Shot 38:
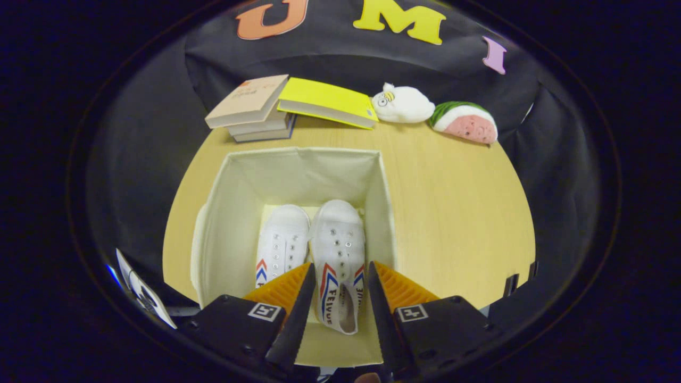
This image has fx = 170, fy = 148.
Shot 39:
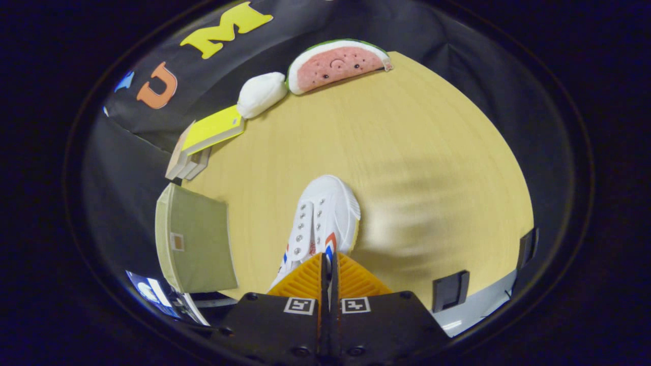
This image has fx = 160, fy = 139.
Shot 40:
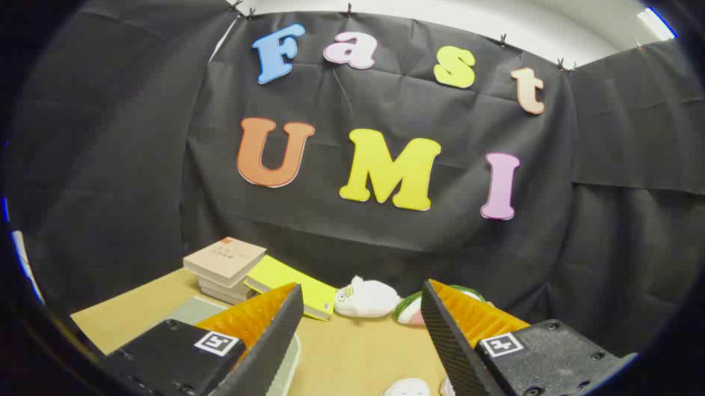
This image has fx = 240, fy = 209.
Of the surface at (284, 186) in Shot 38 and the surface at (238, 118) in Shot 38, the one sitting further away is the surface at (238, 118) in Shot 38.
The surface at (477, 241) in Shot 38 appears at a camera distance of 29.5 cm.
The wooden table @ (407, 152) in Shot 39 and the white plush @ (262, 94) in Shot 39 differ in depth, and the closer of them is the wooden table.
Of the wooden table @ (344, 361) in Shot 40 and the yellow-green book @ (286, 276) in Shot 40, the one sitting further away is the yellow-green book.
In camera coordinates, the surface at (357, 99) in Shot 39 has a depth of 32.6 cm.
